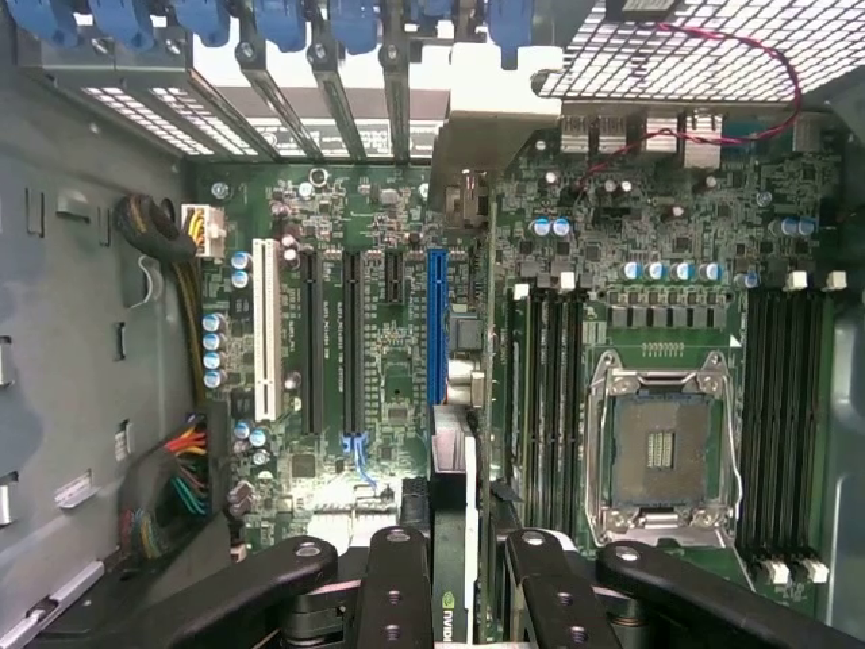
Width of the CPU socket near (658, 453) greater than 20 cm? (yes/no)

No

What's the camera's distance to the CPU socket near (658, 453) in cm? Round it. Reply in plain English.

The range from the camera to the CPU socket near (658, 453) is 27 cm.

